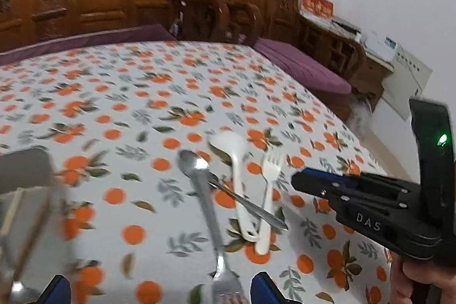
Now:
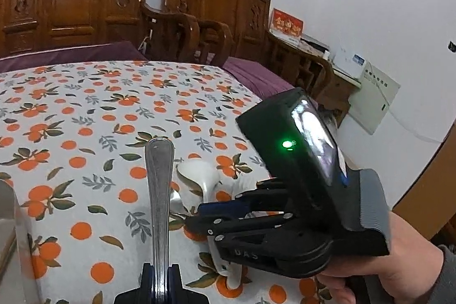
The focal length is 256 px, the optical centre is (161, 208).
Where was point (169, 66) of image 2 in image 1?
[201, 46]
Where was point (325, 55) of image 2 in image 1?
[356, 37]
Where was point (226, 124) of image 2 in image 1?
[258, 100]
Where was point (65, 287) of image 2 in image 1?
[97, 248]
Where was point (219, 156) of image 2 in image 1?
[250, 130]
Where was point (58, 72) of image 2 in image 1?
[90, 54]
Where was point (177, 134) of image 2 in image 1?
[209, 109]
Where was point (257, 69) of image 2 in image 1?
[289, 50]
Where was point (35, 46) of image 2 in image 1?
[66, 32]
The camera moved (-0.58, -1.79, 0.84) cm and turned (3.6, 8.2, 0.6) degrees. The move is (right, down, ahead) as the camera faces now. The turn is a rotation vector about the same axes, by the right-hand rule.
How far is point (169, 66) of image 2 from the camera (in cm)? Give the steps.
Same point in image 1: (201, 46)
Lens distortion: too large to triangulate
Depth by eye ≈ 60.3 cm
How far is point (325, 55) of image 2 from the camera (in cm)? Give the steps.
Same point in image 1: (356, 37)
Lens distortion: too large to triangulate
Depth by eye ≈ 124.6 cm
